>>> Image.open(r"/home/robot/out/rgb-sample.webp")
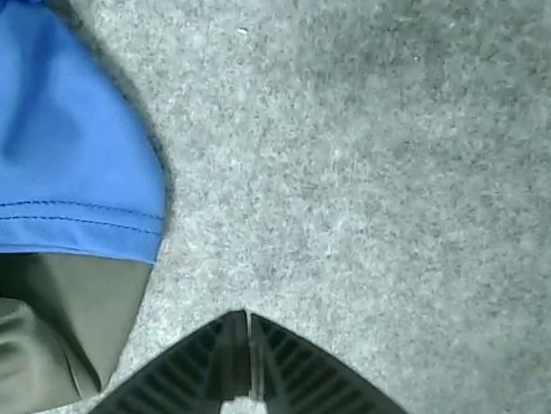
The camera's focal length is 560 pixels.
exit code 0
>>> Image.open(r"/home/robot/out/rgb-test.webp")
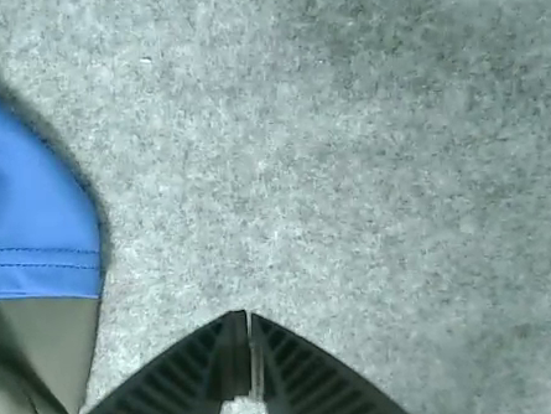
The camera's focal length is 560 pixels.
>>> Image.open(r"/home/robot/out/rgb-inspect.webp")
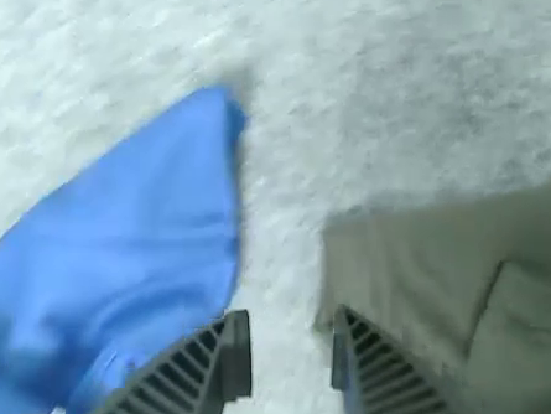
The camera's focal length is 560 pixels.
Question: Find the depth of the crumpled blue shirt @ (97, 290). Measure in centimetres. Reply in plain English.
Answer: Around 22.5 cm.

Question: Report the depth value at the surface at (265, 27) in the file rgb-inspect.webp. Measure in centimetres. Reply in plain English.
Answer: 24.7 cm or so.

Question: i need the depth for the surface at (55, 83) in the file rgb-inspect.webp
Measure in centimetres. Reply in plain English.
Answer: Approximately 26.0 cm.

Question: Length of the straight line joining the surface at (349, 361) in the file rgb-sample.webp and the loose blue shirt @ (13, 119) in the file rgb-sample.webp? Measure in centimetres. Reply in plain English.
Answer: It's about 15.5 cm.

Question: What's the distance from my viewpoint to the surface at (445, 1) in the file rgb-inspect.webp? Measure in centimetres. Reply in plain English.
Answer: Close to 23.5 cm.

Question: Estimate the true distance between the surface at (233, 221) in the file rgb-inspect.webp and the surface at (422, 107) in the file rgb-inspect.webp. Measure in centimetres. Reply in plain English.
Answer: I get 9.2 cm.

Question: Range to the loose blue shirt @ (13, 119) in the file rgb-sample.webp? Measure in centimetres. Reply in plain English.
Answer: The camera is 17.3 cm from the loose blue shirt @ (13, 119) in the file rgb-sample.webp.

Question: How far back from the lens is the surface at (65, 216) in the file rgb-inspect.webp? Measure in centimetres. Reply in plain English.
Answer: Roughly 21.5 cm from the viewpoint.

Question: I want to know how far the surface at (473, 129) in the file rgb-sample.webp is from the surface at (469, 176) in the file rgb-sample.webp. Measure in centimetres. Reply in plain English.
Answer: Estimated: 1.8 cm.

